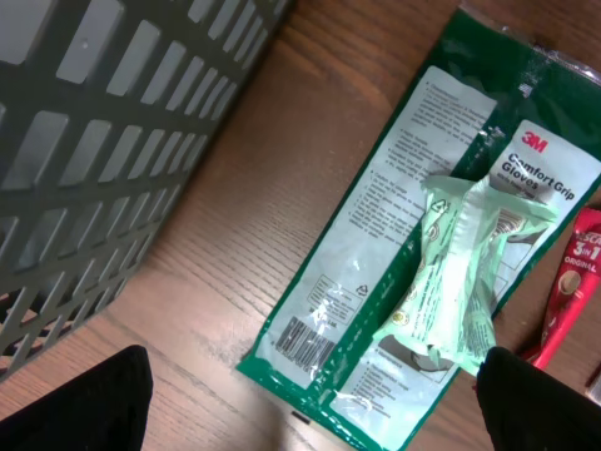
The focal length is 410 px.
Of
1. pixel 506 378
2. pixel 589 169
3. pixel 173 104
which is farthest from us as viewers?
pixel 589 169

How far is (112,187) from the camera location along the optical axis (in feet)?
0.578

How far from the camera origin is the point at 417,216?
270 mm

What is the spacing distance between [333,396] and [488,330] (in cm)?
12.0

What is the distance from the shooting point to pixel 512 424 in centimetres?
8.0

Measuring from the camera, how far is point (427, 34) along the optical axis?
0.274m

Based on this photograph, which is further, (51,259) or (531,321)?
(531,321)

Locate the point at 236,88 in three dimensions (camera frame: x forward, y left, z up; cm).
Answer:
(25.9, 4.1, 8.7)

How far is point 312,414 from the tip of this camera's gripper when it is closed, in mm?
234

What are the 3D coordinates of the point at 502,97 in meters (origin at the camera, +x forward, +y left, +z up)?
(0.259, -0.131, 0.083)

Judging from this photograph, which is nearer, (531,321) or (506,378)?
(506,378)

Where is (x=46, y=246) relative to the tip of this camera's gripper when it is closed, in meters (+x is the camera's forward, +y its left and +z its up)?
(0.059, 0.096, 0.026)

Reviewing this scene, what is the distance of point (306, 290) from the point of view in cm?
29.3

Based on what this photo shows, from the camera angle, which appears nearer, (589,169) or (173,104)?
(173,104)

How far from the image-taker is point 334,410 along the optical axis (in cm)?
29.8

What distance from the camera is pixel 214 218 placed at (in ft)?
1.021

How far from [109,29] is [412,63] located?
21.6 cm

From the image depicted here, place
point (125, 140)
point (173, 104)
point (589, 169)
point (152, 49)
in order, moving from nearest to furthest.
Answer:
point (152, 49) < point (125, 140) < point (173, 104) < point (589, 169)

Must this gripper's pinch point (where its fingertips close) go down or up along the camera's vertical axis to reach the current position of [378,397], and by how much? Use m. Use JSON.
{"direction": "down", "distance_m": 0.090}

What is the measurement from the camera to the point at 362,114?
0.286m

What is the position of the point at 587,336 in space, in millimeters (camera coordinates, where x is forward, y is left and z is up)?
(277, -201, -77)

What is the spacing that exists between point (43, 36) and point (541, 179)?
27.0 centimetres

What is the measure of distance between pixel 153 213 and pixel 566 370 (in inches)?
11.89

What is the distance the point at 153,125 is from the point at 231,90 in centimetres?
8.5

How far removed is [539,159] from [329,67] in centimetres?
15.3

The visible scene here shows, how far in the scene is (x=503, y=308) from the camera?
28.3 centimetres

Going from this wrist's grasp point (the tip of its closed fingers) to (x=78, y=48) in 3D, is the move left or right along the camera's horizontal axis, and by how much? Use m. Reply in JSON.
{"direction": "left", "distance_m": 0.060}
